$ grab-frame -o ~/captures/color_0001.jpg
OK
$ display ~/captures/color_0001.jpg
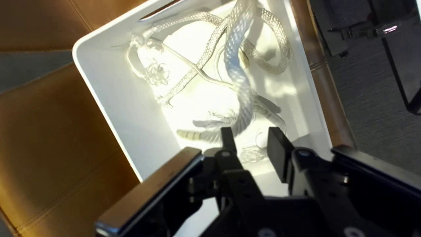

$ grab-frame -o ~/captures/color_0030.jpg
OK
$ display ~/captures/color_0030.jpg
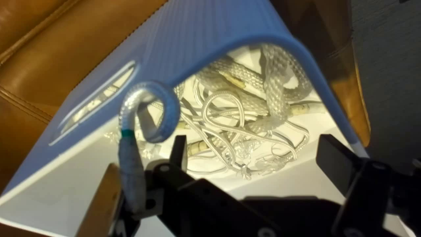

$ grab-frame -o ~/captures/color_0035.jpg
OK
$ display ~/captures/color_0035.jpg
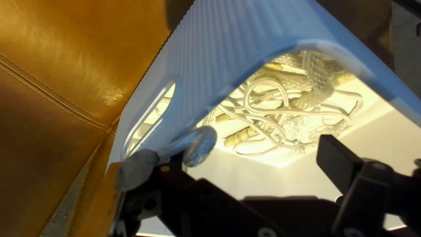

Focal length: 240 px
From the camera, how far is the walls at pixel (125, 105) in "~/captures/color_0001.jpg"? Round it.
About 42 centimeters
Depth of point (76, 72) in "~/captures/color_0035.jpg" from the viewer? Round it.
About 30 centimeters
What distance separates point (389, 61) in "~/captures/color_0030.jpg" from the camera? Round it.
About 126 centimeters
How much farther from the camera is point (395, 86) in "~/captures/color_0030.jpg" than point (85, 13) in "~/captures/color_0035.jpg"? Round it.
114 centimeters
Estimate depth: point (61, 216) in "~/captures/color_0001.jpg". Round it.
About 37 centimeters
